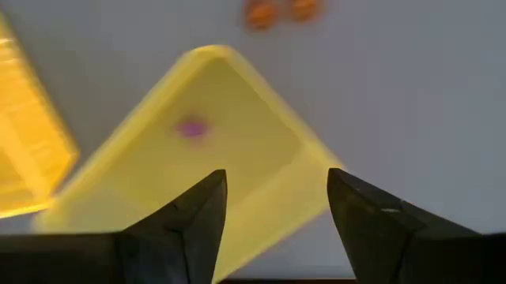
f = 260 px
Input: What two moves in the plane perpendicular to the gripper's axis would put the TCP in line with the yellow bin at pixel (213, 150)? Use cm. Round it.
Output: Left 4cm, down 3cm.
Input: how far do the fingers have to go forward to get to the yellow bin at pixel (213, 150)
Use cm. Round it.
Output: 11cm.
